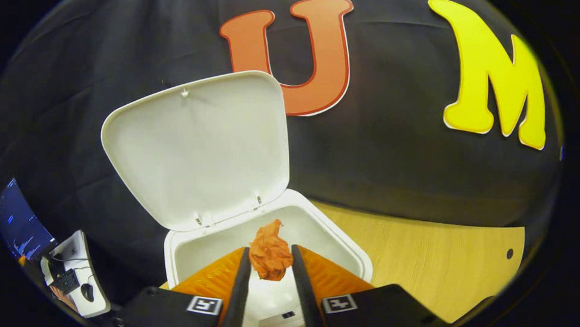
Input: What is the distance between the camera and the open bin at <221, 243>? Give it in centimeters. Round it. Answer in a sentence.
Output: The distance between the lens and the open bin at <221, 243> is 25 cm.
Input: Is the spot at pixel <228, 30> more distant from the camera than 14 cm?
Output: yes
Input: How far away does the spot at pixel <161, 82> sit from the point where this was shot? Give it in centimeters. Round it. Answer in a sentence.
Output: The range from the camera to the spot at pixel <161, 82> is 49 cm.
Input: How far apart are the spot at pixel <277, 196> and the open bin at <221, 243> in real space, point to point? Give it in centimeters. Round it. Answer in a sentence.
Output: The segment joining the spot at pixel <277, 196> and the open bin at <221, 243> has a length of 12 cm.
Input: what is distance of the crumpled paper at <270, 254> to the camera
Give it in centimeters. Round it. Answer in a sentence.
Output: The crumpled paper at <270, 254> has a depth from the camera of 12 cm.
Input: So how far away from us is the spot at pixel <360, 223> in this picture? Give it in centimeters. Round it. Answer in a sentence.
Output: The spot at pixel <360, 223> sits 53 cm from the camera.
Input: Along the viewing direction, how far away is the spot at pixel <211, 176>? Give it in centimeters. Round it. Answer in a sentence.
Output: The spot at pixel <211, 176> has a depth from the camera of 22 cm.
